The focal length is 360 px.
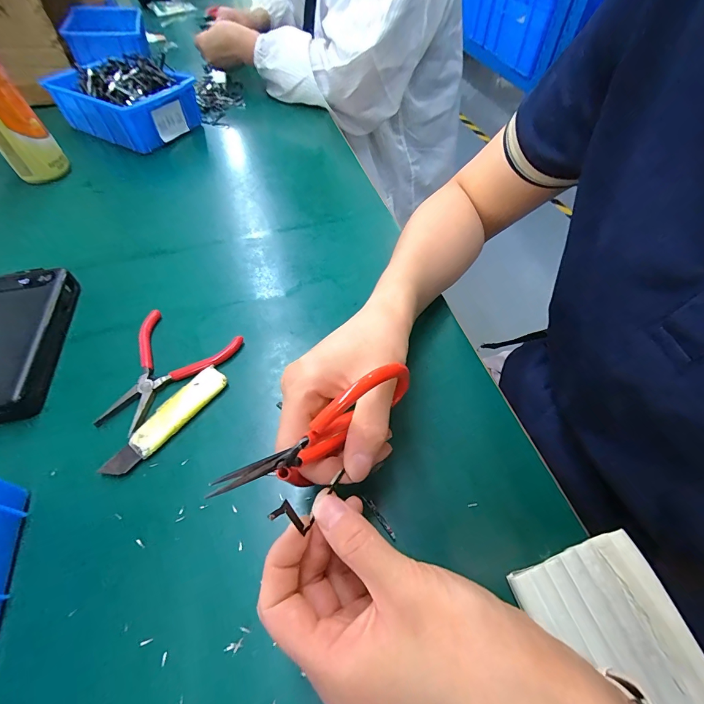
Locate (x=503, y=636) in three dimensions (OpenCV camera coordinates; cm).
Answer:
(5.7, 10.7, 13.5)

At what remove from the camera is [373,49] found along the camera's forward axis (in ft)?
1.76

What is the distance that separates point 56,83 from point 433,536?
2.577 ft

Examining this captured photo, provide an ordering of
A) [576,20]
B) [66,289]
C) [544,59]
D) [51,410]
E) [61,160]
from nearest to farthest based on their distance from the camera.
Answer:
[51,410], [66,289], [61,160], [576,20], [544,59]

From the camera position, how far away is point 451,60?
0.70 metres

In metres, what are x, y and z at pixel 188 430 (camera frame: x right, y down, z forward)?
(-0.127, 0.061, 0.280)

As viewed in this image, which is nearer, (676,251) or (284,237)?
(676,251)

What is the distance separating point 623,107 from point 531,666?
0.29 m

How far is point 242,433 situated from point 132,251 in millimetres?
280

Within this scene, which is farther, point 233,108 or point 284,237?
point 233,108

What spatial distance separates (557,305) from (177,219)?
16.81 inches

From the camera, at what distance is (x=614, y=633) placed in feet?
0.64

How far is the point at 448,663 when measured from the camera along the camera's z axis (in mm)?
132

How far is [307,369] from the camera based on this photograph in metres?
0.20

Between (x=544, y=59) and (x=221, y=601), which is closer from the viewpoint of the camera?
(x=221, y=601)

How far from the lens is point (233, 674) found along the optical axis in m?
0.20

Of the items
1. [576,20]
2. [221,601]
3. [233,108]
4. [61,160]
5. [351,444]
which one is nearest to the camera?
[351,444]

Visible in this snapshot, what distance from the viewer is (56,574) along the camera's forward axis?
0.22m

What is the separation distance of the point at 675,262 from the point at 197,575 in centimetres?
33.6

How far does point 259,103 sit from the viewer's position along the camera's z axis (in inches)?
25.87

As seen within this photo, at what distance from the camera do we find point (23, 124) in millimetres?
458

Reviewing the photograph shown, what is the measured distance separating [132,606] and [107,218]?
1.421 ft

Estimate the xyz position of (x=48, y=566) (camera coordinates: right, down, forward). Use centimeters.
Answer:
(-19.2, 13.5, 22.7)
